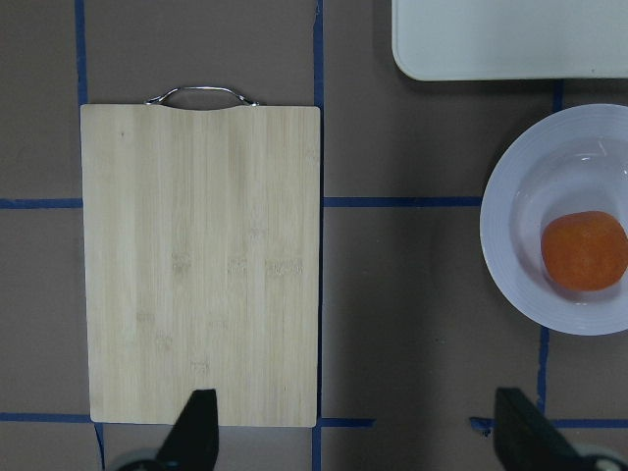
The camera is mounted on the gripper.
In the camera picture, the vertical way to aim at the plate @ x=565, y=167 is up.
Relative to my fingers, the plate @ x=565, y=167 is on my right.
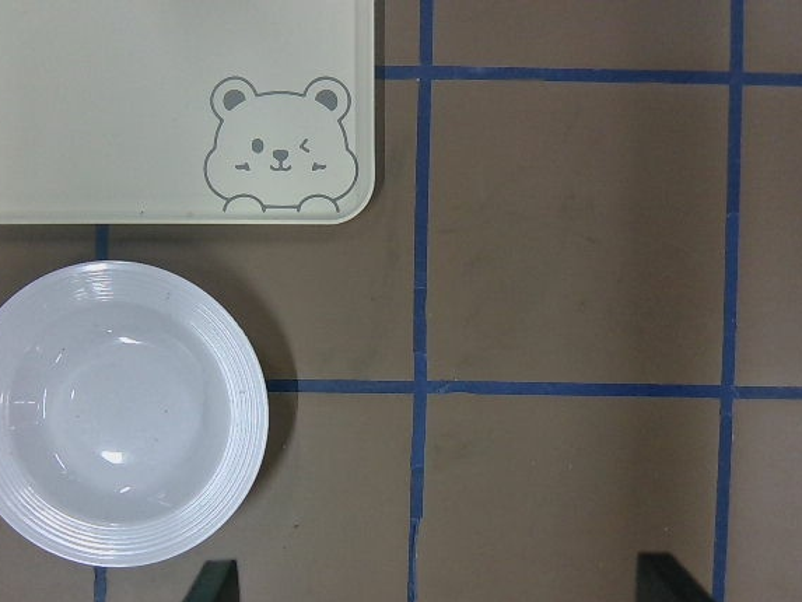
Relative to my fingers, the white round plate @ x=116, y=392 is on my left.
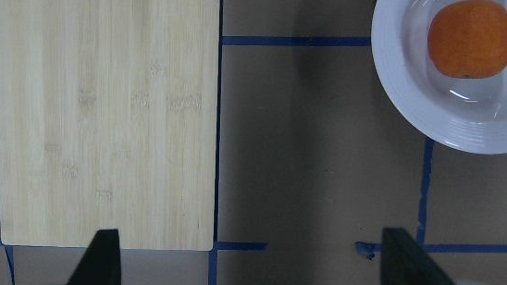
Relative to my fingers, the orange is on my right.
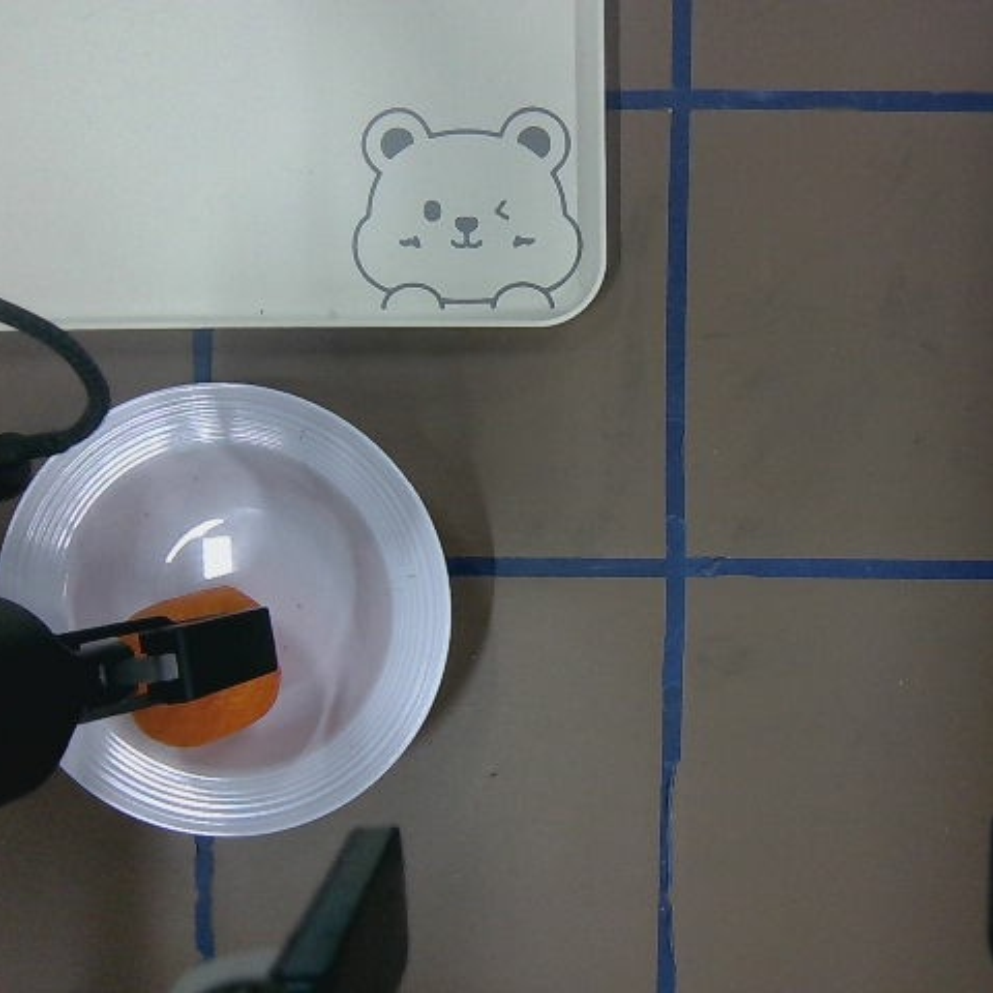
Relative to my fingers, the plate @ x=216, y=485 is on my left.
